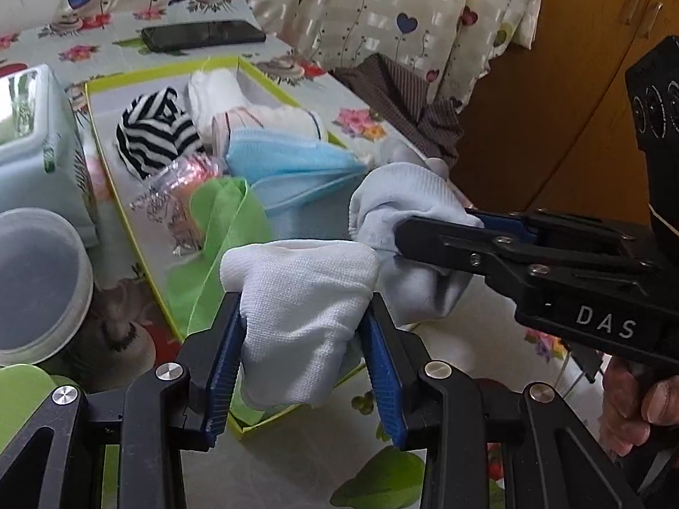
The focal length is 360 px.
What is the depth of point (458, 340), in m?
0.199
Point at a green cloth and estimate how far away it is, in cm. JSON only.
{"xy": [225, 207], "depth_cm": 17.5}
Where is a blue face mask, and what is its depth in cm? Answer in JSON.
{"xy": [302, 180], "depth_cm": 21.2}
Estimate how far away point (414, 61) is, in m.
0.747
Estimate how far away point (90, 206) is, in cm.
17.7
